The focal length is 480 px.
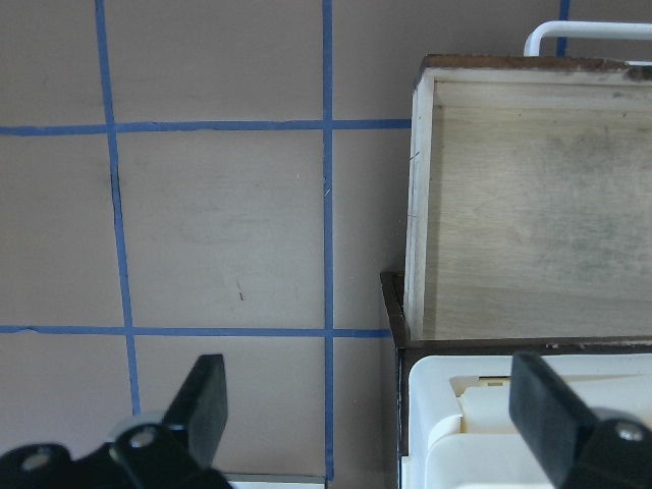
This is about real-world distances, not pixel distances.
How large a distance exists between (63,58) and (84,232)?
7.52 inches

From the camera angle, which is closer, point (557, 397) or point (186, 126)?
point (557, 397)

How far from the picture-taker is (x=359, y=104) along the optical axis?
0.507m

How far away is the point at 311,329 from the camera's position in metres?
0.557

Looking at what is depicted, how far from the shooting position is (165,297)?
558mm

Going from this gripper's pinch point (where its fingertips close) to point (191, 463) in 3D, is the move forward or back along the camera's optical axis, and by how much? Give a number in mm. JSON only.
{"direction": "back", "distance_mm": 76}

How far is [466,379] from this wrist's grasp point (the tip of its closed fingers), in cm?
16.7

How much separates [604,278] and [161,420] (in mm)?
397

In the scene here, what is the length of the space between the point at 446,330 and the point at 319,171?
0.221m

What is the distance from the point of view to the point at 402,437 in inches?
13.65

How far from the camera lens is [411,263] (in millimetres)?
383

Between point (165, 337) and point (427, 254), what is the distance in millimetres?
340

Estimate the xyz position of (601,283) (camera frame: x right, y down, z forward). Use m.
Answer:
(0.226, 0.034, 0.402)

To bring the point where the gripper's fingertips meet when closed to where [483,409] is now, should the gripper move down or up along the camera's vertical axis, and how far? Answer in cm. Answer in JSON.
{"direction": "down", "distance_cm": 5.6}

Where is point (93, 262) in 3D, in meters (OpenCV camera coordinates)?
(-0.281, 0.022, 0.555)

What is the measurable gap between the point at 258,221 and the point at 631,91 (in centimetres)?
36.8

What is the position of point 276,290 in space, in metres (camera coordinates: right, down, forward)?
(-0.066, 0.055, 0.550)

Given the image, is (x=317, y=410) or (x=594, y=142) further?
(x=317, y=410)

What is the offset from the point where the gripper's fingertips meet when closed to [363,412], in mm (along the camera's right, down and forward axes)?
(23, 165, 414)

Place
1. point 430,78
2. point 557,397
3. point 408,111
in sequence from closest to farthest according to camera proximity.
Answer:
1. point 557,397
2. point 430,78
3. point 408,111

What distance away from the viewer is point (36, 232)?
1.809 feet

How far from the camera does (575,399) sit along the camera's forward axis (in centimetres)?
11.2

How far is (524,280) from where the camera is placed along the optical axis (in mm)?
405

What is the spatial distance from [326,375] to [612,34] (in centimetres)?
43.7

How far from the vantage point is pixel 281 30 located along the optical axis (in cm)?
49.6

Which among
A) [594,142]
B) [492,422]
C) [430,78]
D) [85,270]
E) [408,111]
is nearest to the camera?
[492,422]

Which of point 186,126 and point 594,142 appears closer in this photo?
point 594,142
